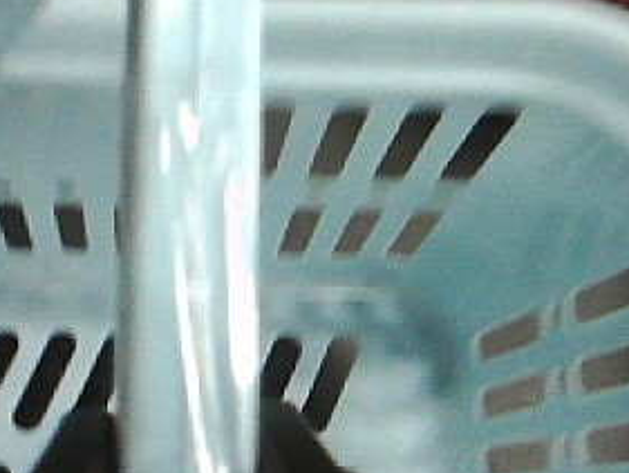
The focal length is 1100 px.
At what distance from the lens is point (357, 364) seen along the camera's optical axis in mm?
347

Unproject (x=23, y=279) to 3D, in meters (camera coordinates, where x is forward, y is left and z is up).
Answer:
(0.334, 0.089, -0.014)

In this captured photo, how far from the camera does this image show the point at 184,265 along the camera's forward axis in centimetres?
10.1

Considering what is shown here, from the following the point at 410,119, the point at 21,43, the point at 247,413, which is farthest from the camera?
the point at 410,119

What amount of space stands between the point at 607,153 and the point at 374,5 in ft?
0.200

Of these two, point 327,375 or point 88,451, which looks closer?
point 88,451

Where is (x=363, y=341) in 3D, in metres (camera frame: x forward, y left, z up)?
(0.348, -0.015, -0.033)

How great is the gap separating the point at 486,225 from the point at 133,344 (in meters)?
0.204

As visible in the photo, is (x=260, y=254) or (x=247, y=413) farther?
(x=260, y=254)

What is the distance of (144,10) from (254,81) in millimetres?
13

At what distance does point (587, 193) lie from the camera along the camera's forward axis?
256 mm

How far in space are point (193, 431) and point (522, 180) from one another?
7.23 inches

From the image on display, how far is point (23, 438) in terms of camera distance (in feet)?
1.085

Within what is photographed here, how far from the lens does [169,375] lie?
0.322 ft

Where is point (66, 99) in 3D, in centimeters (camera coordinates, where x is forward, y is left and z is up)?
(23.7, 5.4, 3.0)

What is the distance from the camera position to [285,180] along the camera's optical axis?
0.272 meters

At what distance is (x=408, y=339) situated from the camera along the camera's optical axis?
350 mm

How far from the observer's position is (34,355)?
33.7 centimetres

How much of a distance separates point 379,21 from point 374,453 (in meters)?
0.163

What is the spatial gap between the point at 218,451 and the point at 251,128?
31 mm

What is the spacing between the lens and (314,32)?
0.223 m

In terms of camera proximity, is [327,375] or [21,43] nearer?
[21,43]

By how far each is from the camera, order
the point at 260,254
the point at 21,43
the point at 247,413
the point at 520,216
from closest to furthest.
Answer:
1. the point at 247,413
2. the point at 21,43
3. the point at 520,216
4. the point at 260,254
